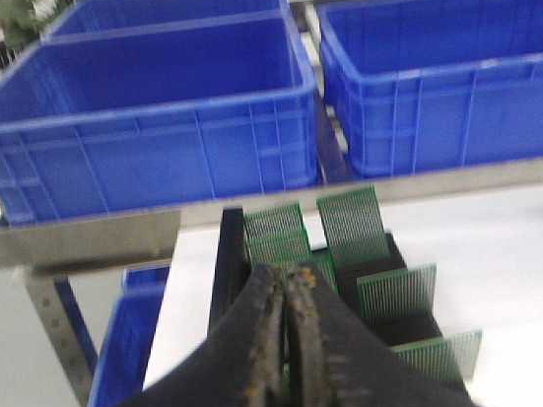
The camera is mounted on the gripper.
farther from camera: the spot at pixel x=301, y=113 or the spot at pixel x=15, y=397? the spot at pixel x=15, y=397
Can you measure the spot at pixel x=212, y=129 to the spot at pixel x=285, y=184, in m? approximately 0.125 metres
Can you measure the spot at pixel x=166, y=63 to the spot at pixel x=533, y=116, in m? approximately 0.572 metres
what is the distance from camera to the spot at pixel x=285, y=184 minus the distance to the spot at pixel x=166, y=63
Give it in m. approximately -0.189 metres
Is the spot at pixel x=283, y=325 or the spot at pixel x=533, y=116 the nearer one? the spot at pixel x=283, y=325
